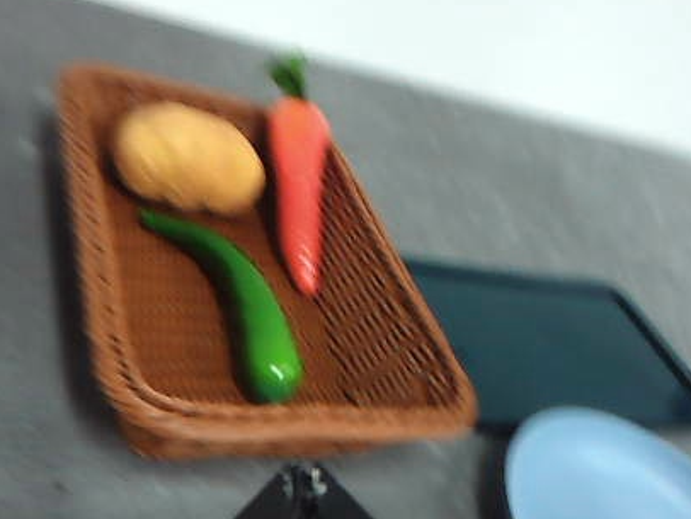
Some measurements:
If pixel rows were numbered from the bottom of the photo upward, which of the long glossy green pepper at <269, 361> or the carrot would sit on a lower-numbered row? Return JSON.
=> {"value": "the long glossy green pepper"}
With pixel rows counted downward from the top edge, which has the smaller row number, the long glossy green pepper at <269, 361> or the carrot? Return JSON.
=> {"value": "the carrot"}
